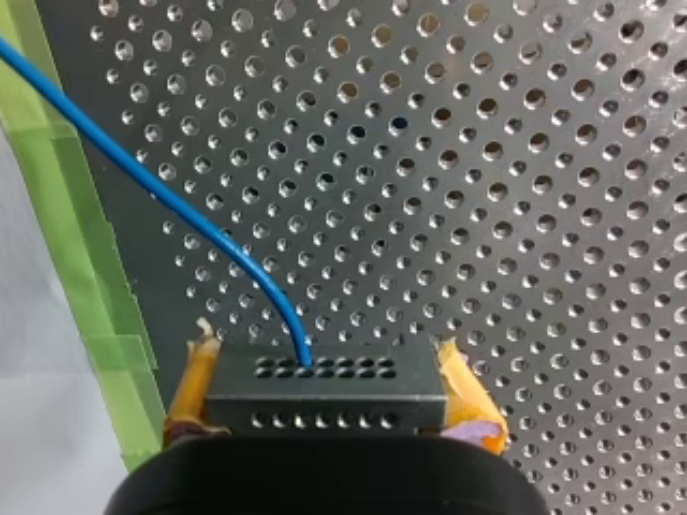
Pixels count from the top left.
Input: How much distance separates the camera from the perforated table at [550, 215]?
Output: Somewhere near 31.7 cm.
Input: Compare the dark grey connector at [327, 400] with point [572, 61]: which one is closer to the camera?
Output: Looks like the dark grey connector at [327, 400].
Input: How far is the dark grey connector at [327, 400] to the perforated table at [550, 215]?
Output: Just about 23.6 cm.
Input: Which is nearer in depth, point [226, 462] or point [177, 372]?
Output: Point [226, 462], I think.
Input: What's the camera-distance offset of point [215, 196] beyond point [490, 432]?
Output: Point [215, 196] is 22.2 cm farther back.
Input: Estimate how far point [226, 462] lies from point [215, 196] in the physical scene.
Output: Roughly 26.8 cm.
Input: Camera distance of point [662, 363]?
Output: About 34.8 cm from the camera.
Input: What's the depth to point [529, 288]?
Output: Its depth is about 33.3 cm.
